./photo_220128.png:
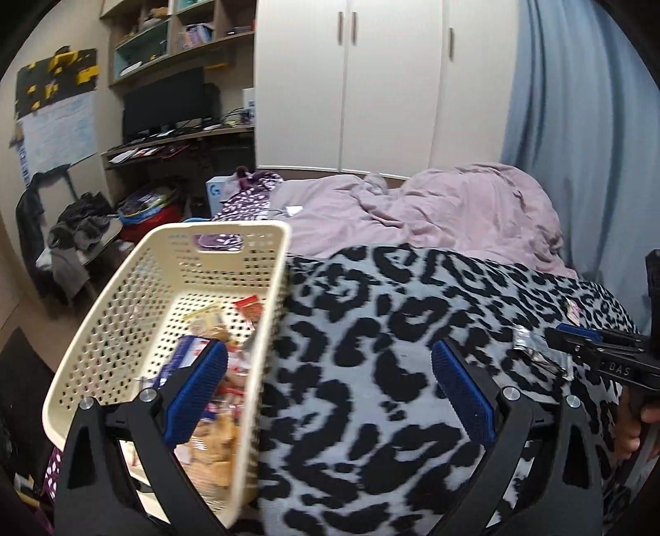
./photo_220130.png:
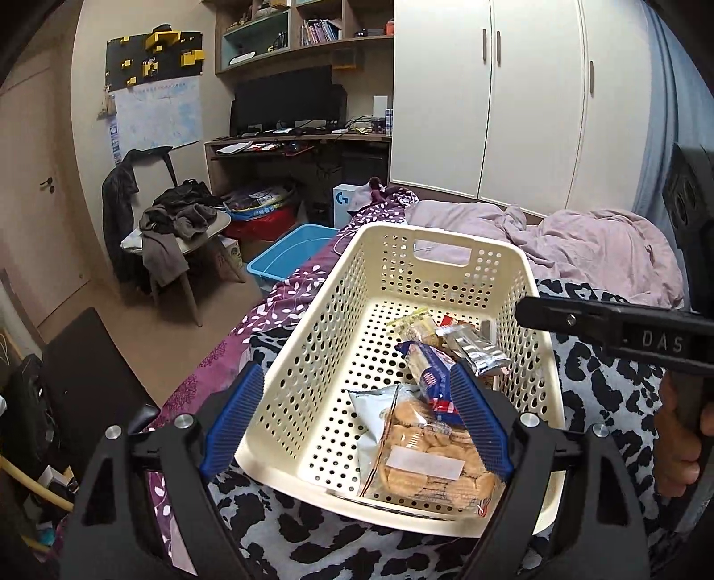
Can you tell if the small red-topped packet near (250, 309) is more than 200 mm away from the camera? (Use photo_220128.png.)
Yes

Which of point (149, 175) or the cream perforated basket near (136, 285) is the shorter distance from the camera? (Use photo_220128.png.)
The cream perforated basket near (136, 285)

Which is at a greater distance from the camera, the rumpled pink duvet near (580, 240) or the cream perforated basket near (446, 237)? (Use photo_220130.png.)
The rumpled pink duvet

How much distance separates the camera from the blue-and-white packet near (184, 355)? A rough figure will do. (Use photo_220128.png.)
191 mm

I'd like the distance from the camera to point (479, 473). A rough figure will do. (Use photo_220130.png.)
147 mm

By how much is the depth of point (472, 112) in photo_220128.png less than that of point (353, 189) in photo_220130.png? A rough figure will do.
394 mm

